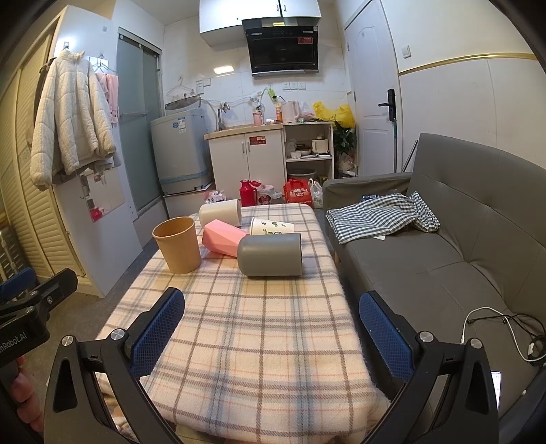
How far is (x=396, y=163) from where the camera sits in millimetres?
1134

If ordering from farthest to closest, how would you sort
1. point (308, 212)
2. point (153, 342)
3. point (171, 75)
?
point (171, 75) > point (308, 212) > point (153, 342)

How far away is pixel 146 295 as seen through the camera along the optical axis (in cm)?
31.7

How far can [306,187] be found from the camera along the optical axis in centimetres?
188.6

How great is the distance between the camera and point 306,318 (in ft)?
0.863

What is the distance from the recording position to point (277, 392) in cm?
17.2

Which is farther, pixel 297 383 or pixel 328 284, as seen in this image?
pixel 328 284

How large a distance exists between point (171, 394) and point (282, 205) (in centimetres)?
57.0

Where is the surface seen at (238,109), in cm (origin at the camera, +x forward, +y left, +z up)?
(201.6, 37.8, 130.8)

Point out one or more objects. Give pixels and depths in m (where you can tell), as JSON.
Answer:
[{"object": "white printed cup", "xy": [271, 226], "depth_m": 0.394}, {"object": "cream cup", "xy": [220, 212], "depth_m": 0.502}, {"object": "checked cloth", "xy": [382, 215], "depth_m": 0.856}, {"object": "grey sofa", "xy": [461, 246]}, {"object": "pink cup", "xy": [223, 237], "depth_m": 0.397}, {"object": "white cable", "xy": [513, 336]}]

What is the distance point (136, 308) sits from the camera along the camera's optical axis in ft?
0.944

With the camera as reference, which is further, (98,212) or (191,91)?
(191,91)

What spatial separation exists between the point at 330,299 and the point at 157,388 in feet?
0.876

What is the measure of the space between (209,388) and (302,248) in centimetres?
30.9

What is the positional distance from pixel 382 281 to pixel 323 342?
0.444 m

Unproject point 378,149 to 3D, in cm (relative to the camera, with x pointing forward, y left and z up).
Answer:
(155.1, -89.9, 68.3)

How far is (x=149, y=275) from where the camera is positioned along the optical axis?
373mm

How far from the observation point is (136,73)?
126.8 centimetres
